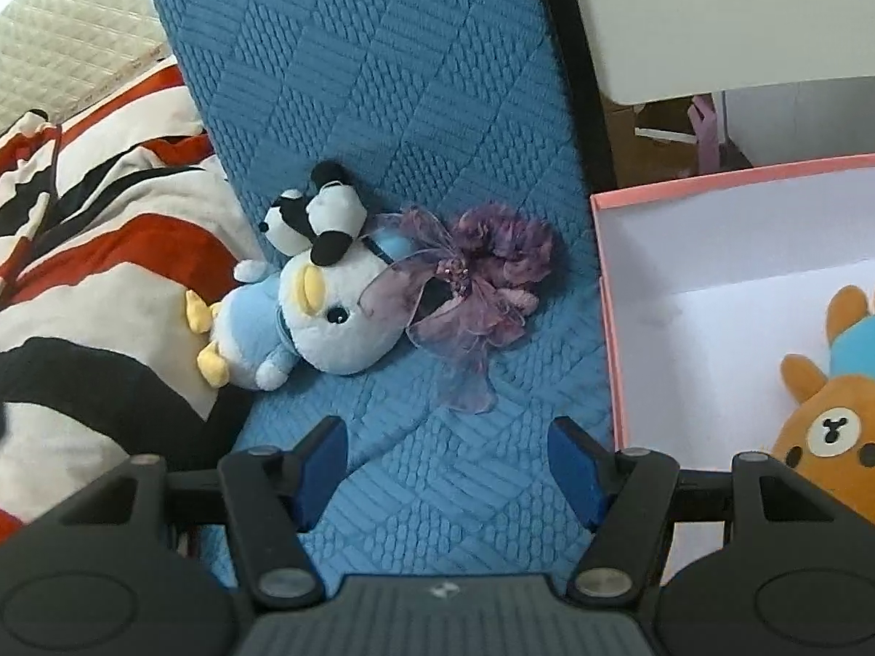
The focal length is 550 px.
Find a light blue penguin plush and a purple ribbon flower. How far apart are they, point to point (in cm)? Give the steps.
Light blue penguin plush: at (302, 310), depth: about 47.0 cm
Purple ribbon flower: at (493, 254), depth: about 47.8 cm
Offset in the image plane: about 17.4 cm
Depth offset = 47.8 - 47.0 = 0.8 cm
Distance = sqrt(offset in the image plane^2 + depth offset^2) = sqrt(17.4^2 + 0.8^2) = 17.4 cm
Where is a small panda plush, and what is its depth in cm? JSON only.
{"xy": [323, 224], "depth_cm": 47.6}
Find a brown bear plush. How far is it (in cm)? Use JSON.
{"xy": [860, 434], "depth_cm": 22.2}
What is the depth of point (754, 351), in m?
0.385
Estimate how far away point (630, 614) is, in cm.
5.4
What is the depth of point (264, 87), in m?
0.457
